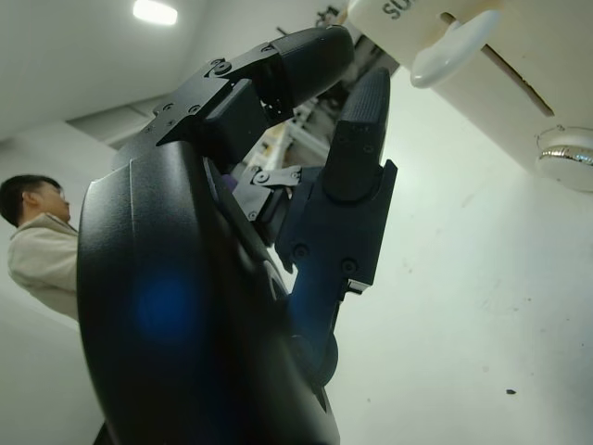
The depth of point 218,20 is 356 centimeters.
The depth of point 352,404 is 26 centimeters.
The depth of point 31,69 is 240 centimeters.
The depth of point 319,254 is 8 centimeters.
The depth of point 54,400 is 194 centimeters.
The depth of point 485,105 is 16 centimeters.
